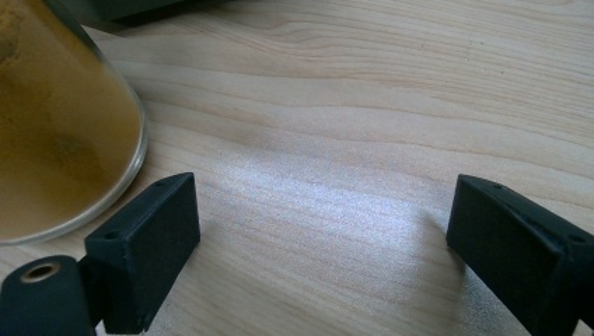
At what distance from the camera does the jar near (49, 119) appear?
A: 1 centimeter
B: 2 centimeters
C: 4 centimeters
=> C
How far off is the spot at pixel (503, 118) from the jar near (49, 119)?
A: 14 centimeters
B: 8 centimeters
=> B
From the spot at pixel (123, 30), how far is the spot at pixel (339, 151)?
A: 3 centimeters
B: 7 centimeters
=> B
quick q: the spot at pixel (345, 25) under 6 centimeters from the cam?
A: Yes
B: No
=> B
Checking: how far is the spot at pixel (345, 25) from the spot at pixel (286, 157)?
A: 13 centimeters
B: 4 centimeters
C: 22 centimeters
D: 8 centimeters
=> B
